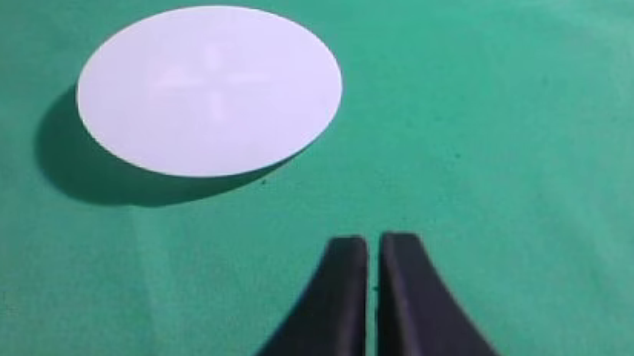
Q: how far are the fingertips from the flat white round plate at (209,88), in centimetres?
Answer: 23.8 centimetres.
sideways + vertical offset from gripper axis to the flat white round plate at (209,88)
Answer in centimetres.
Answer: 7.4 centimetres to the left and 4.9 centimetres down.
